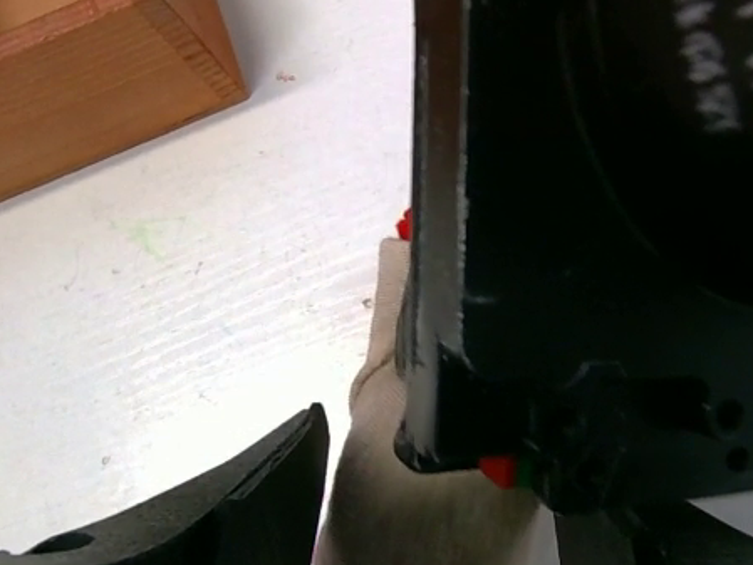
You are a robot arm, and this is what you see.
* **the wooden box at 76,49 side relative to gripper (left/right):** left
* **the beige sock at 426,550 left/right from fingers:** 0.001 m left
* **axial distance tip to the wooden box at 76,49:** 0.074 m
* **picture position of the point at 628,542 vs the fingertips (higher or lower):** lower
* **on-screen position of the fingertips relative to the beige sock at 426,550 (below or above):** above
